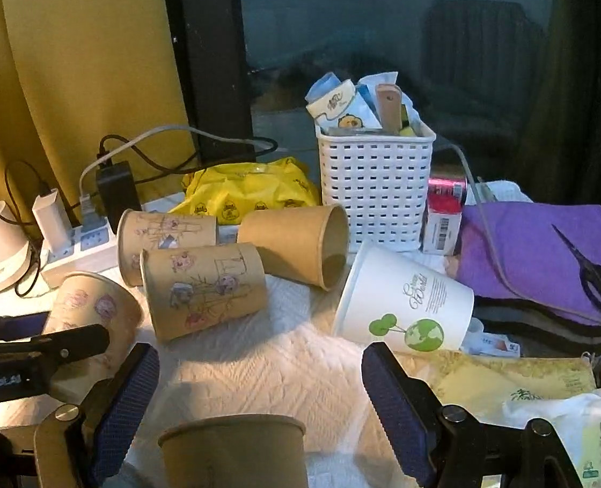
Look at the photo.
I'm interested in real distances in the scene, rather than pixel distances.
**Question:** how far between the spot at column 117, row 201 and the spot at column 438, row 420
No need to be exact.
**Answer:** around 320 mm

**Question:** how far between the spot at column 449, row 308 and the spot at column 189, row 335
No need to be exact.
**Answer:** around 185 mm

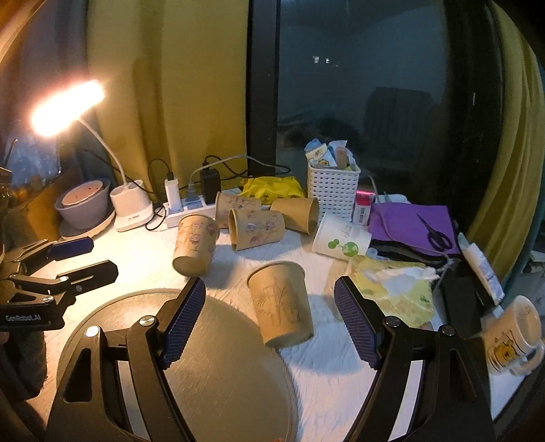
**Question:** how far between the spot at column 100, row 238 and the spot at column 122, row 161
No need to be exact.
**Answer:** around 181 mm

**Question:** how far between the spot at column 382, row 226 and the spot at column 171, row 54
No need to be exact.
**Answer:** around 522 mm

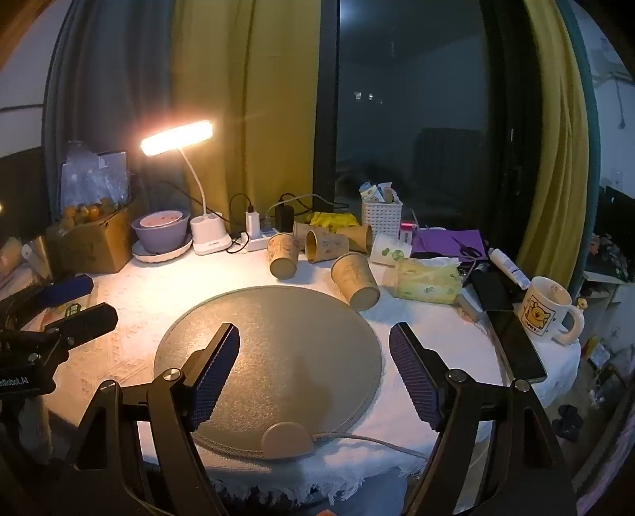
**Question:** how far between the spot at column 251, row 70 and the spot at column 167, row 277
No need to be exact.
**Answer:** around 515 mm

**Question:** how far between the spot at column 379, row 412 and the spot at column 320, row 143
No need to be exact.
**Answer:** around 629 mm

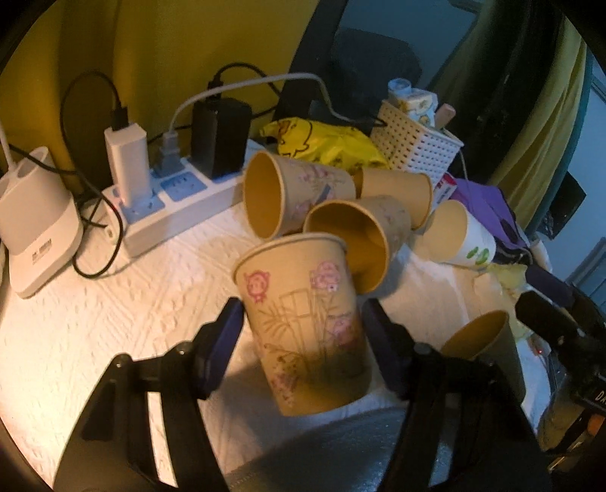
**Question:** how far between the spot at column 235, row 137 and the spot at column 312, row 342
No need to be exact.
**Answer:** around 166 mm

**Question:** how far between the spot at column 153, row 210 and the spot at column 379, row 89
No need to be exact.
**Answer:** around 478 mm

